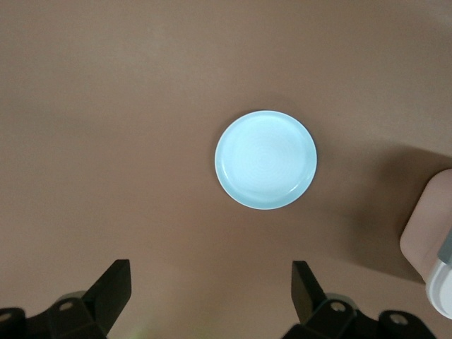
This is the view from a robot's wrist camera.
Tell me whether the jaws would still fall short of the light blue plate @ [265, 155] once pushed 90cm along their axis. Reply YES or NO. NO
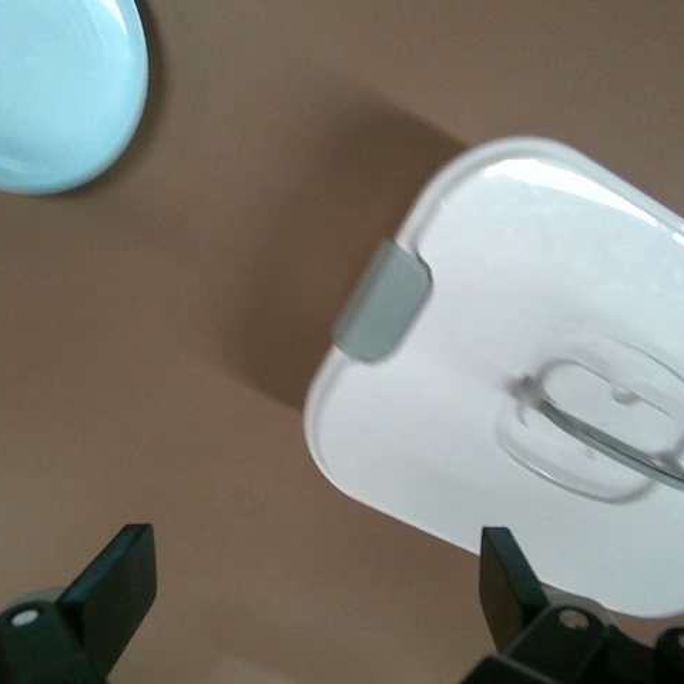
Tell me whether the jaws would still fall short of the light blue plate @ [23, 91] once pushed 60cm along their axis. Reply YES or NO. NO
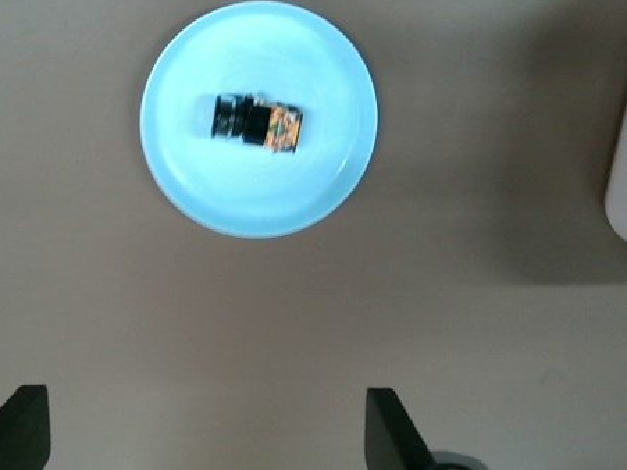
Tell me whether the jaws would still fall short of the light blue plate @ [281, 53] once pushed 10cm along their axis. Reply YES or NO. YES
